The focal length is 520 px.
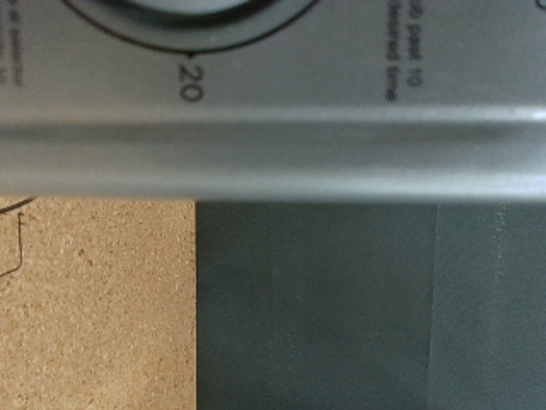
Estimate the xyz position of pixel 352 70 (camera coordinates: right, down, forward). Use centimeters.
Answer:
(0.8, -1.5, 6.1)

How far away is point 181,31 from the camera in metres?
0.061

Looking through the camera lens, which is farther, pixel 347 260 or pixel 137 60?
pixel 347 260

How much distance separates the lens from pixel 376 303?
1.366 ft

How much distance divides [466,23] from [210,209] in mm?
383

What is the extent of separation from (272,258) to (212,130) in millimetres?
371

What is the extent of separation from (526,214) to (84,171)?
1.249 ft

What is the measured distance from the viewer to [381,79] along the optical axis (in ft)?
0.199

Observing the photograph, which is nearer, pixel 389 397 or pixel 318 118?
pixel 318 118

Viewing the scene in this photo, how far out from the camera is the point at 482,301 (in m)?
0.400

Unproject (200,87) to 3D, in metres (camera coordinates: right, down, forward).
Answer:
(-0.009, -0.013, 0.061)

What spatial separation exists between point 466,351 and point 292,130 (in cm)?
39.5

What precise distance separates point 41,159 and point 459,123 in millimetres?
50

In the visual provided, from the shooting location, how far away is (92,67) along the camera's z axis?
62 millimetres

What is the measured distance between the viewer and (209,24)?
0.061m

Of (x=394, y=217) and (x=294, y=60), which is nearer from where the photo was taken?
(x=294, y=60)

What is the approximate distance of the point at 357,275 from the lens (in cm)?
41.6

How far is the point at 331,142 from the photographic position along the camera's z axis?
61 mm

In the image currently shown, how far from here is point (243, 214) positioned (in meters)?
0.429

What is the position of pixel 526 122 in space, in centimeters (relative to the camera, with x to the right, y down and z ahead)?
(2.8, -0.9, 6.1)
